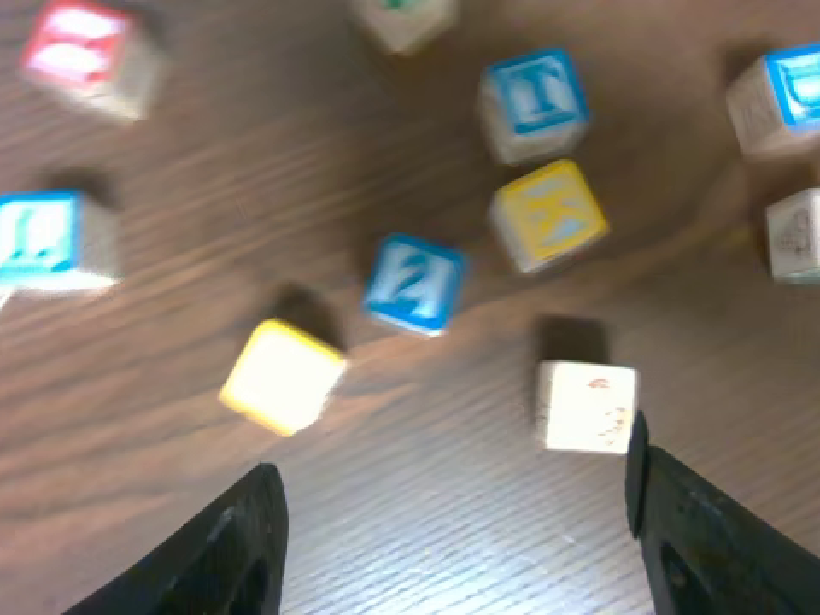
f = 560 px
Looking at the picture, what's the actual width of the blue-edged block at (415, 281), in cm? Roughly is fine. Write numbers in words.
Three centimetres

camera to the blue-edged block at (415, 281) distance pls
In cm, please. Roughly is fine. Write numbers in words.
Twenty centimetres

